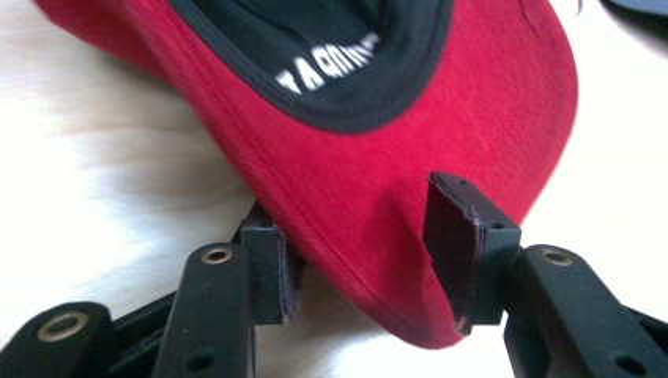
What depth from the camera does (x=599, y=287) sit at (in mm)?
60

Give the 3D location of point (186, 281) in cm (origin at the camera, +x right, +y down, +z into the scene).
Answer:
(-2.7, 1.7, 6.2)

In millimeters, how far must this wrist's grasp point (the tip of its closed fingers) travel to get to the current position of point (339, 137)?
28

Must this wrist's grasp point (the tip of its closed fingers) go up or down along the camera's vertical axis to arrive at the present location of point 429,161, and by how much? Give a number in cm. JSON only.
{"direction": "up", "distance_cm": 1.9}

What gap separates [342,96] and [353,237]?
0.194 feet

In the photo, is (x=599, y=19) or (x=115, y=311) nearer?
(x=115, y=311)

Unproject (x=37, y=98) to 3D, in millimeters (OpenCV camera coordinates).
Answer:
(-100, -31, 114)

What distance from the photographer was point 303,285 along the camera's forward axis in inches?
4.57

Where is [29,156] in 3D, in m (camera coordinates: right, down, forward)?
(-0.096, -0.010, 0.106)

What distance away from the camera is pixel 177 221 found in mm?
112

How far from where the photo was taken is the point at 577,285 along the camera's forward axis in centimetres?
6.1

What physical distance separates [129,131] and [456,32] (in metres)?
0.165

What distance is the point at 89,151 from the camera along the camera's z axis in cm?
11.2

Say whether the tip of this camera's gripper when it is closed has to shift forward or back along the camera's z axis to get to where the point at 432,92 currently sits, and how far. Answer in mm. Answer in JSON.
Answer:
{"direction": "forward", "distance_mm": 48}

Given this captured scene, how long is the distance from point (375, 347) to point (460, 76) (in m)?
0.135

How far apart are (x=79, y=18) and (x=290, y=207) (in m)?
0.078

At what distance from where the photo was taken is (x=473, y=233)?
2.93 inches

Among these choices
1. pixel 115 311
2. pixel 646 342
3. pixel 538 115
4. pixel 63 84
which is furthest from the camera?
pixel 538 115

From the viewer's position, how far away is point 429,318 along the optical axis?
0.328ft

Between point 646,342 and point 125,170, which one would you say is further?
point 125,170

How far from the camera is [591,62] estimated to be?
0.744 feet

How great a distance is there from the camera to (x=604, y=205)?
0.175 metres

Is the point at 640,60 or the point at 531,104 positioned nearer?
the point at 531,104

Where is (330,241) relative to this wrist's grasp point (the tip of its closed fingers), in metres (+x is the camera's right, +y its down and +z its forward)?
(-0.011, 0.007, -0.021)

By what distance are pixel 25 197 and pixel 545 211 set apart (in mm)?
202

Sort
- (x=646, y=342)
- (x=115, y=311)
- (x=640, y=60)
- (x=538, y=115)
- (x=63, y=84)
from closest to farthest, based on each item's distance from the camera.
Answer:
(x=646, y=342) < (x=115, y=311) < (x=63, y=84) < (x=538, y=115) < (x=640, y=60)

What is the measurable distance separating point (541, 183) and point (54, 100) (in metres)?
0.205
